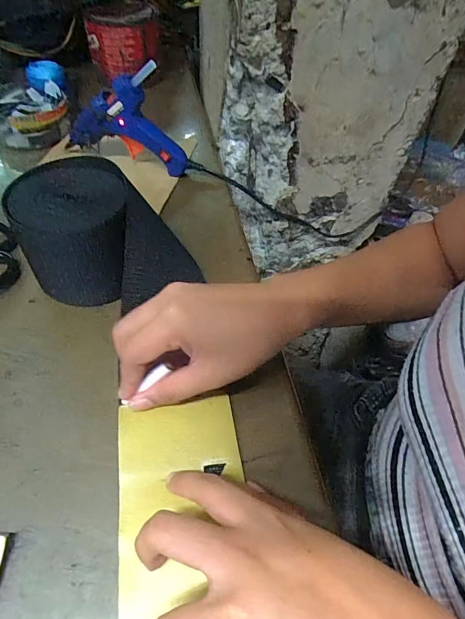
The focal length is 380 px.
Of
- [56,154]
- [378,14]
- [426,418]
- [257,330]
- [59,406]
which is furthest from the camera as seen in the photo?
[56,154]

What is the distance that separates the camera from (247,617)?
13.6 centimetres

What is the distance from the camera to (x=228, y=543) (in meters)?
0.159

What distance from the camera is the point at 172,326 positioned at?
0.723 feet

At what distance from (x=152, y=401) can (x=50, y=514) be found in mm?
85

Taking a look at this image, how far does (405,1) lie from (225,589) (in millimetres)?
419

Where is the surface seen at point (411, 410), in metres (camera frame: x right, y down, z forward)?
(0.099, 0.056, 0.212)

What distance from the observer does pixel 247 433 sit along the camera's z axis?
0.259 meters

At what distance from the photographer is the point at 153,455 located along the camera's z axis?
0.800ft

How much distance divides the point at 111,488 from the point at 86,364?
0.095 meters

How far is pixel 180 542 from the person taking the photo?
0.165 metres

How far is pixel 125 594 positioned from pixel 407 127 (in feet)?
1.534

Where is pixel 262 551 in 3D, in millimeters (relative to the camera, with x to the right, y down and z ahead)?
(12, 98, 155)

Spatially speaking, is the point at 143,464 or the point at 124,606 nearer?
the point at 124,606

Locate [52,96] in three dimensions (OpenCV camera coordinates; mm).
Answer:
(-236, -280, 501)

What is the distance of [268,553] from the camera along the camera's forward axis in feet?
0.506

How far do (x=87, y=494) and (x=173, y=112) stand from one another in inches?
23.99

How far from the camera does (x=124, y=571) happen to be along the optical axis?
0.686ft

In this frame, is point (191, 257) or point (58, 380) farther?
point (191, 257)

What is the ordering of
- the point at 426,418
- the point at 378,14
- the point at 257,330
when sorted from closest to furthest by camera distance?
the point at 426,418
the point at 257,330
the point at 378,14

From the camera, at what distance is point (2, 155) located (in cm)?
47.2

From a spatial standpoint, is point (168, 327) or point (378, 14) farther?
point (378, 14)

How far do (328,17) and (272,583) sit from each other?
0.388m
